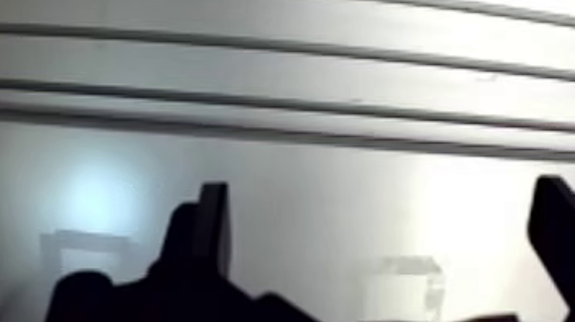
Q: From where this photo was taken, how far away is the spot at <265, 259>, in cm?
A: 58.3
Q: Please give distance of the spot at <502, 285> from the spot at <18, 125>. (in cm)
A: 49.3
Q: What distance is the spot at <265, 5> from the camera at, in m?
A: 0.500
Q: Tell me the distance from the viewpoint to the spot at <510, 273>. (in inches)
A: 23.9
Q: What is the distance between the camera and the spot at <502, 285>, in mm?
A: 612
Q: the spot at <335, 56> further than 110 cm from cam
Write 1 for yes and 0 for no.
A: 0
